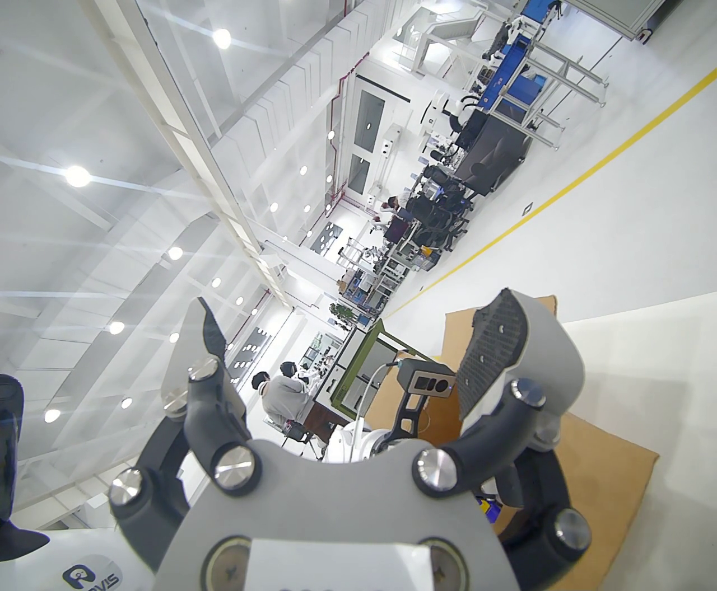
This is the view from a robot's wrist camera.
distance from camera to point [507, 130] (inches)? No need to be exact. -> around 147 in
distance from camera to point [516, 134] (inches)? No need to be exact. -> around 146 in
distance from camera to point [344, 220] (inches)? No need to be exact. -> around 266 in
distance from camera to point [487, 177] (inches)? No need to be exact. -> around 163 in
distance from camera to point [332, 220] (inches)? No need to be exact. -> around 268 in
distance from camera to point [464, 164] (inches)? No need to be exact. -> around 166 in
